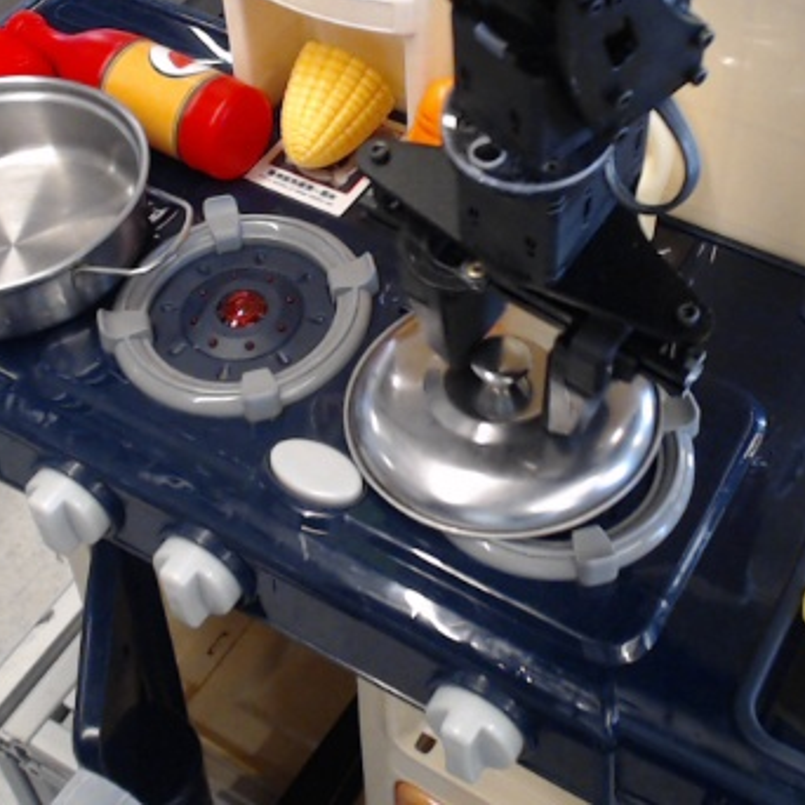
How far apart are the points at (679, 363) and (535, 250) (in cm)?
4.9
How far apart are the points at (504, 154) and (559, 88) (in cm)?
2.7
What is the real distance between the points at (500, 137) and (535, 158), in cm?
1.0
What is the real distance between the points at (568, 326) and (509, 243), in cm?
3.7
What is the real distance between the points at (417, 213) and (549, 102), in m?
0.080
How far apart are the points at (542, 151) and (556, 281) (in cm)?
5.3
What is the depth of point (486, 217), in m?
0.341
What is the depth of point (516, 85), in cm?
29.2
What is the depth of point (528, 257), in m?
0.343
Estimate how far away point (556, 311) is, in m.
0.368
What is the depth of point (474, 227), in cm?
34.8
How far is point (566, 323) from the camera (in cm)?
36.9
